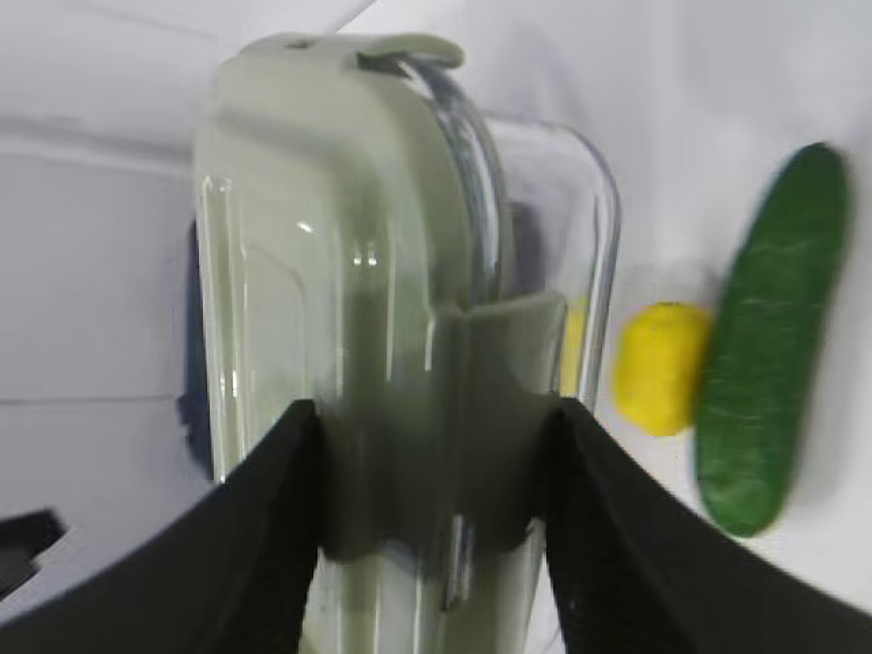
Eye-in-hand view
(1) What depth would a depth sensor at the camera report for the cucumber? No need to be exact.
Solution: 28 cm
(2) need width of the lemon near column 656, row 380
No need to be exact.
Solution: 4 cm
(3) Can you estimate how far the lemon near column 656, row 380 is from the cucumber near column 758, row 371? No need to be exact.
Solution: 5 cm
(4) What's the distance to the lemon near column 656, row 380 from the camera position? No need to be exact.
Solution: 32 cm
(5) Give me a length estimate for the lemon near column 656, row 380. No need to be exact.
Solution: 6 cm
